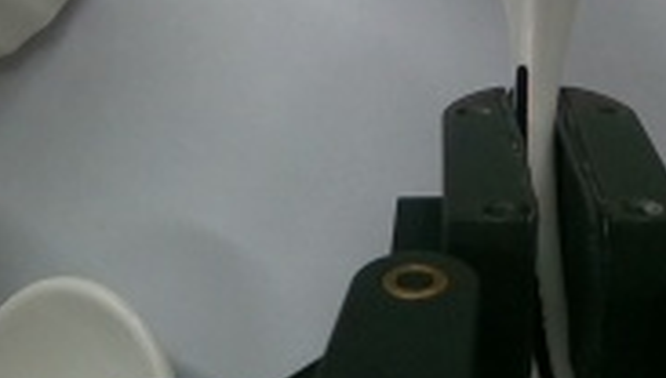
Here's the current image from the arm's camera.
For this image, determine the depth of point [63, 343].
13.3 centimetres

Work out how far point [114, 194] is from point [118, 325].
4.3 centimetres

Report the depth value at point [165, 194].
16.0 centimetres

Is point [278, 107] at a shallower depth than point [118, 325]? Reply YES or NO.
NO

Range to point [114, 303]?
12.7 centimetres

